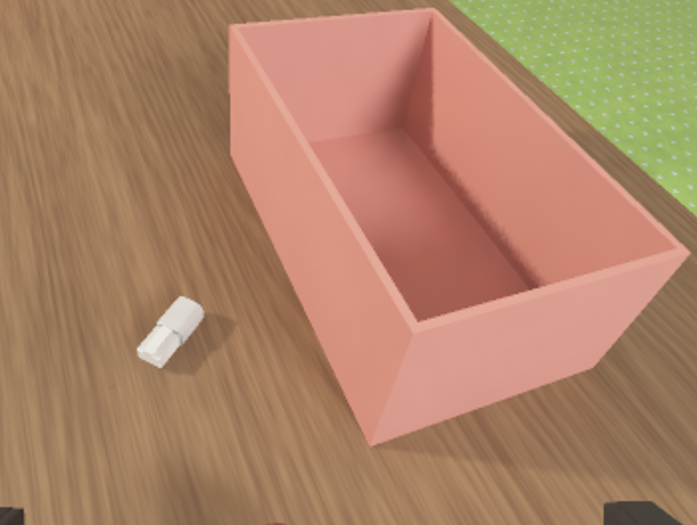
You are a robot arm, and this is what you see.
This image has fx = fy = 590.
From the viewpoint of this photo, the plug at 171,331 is 10.0 in away.
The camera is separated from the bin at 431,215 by 13.5 in.
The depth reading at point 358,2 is 20.7 in.
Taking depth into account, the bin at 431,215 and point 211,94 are 6.9 in apart.
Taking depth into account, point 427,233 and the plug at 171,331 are 6.0 in apart.
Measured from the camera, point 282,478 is 9.0 in away.
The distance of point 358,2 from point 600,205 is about 13.7 in.
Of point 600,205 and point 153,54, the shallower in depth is point 600,205.
